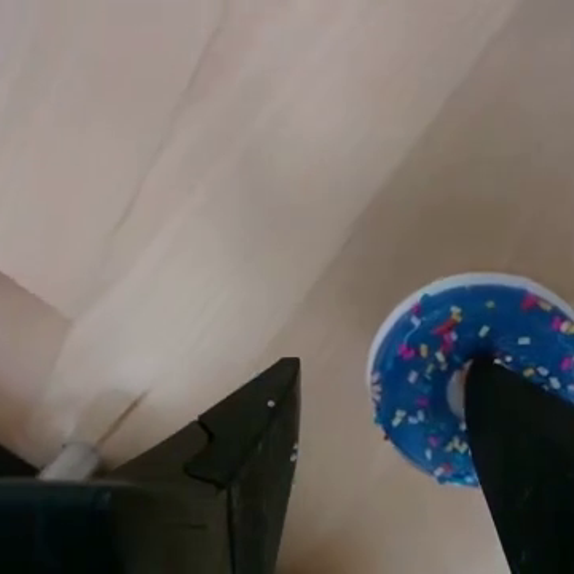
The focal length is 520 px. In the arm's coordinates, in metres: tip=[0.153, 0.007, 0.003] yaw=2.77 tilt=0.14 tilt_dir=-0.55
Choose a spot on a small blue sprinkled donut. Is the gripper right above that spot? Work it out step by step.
Small blue sprinkled donut: at (413, 377)
Where the gripper would land: (369, 374)
Error right in the picture ≈ 0.009 m
Error up in the picture ≈ 0.000 m
Picture right, in the arm's axes = (cos(yaw), sin(yaw)) = (cos(2.77), sin(2.77)) = (-0.932, 0.363)
Picture up, in the arm's axes = (-sin(yaw), cos(yaw)) = (-0.363, -0.932)
Move = error right × picture right + error up × picture up = 0.009 × (-0.932, 0.363) + 0.000 × (-0.363, -0.932) = (-0.008, 0.003) m
Target = tip + move = (0.153, 0.007) + (-0.008, 0.003) = (0.145, 0.010) m
Length of the move = √((-0.008)² + 0.003²) = 0.009 m
Lined up (within 0.02 m)? 0.009 < 0.02, so yes
